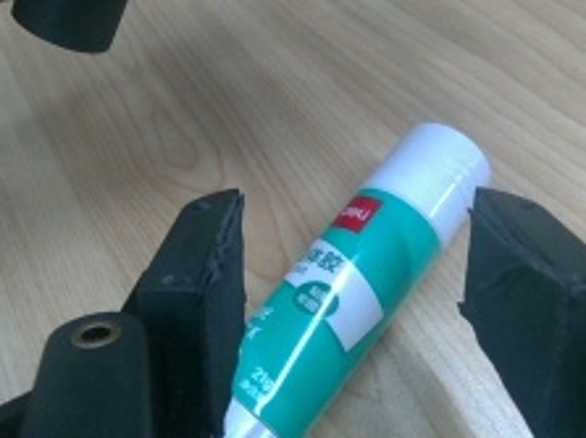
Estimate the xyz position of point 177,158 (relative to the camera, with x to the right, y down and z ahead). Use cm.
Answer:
(-3.6, -1.9, 18.0)

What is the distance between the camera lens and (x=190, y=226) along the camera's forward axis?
3.45 inches

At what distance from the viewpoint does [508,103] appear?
0.176 metres

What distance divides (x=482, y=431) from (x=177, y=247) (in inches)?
3.20

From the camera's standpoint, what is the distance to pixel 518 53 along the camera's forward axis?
0.188 meters

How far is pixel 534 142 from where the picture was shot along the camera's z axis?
0.165 metres

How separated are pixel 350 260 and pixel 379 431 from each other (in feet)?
0.124

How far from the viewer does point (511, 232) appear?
0.084 meters

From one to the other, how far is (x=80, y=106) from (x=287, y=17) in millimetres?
83

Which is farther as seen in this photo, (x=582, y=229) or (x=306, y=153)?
(x=306, y=153)

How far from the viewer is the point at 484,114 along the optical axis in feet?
0.571

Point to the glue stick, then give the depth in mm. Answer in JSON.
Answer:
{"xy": [345, 295], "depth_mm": 120}

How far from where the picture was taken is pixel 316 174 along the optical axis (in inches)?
6.67

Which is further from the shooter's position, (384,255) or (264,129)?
(264,129)

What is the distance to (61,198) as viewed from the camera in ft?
0.581

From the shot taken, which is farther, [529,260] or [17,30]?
[17,30]

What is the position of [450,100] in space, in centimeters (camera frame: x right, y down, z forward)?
(5.0, -3.8, 17.9)

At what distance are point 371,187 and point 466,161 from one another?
25 mm
